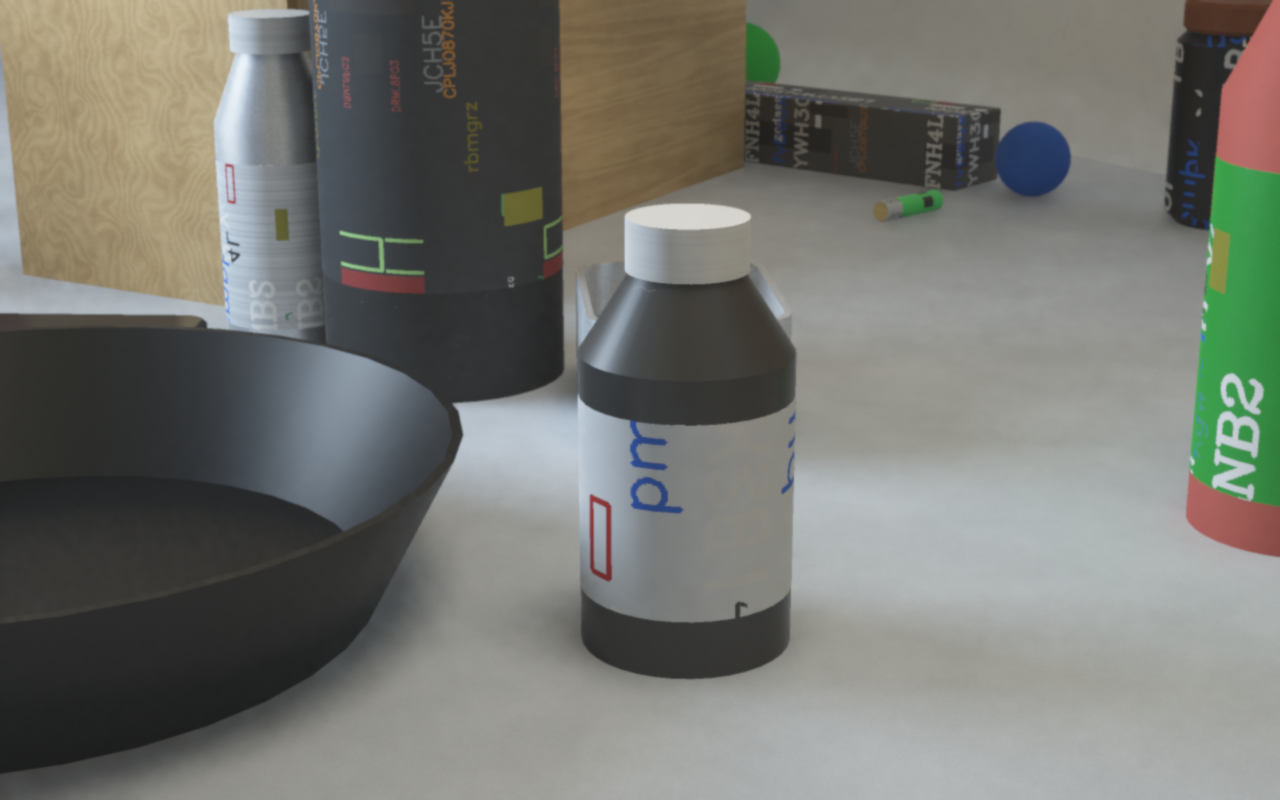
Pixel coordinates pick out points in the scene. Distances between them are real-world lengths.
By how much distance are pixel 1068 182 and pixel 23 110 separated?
1.829 feet

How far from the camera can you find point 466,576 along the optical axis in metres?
0.532

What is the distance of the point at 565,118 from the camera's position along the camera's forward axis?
3.104 feet

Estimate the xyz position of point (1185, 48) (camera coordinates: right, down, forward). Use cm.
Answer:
(26.5, -17.1, 94.3)

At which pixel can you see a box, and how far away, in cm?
[871,135], 108.1 cm

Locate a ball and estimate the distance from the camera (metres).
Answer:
(1033, 158), 1.017 metres

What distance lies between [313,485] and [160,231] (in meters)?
0.289

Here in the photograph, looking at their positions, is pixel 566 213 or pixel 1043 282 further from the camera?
pixel 566 213

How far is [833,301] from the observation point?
0.823 m

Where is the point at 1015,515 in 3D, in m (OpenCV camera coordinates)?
(0.112, 0.034, 0.577)

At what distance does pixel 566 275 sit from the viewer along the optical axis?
86.9 cm

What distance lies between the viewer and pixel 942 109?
1069 millimetres

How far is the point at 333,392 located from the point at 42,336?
0.332 ft

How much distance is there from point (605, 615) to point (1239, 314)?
199 mm

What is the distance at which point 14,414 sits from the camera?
1.972 feet

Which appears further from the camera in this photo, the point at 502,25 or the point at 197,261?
the point at 197,261

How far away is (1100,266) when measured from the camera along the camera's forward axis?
88.4 centimetres

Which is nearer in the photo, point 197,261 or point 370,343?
point 370,343

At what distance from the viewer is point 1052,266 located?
0.884 m
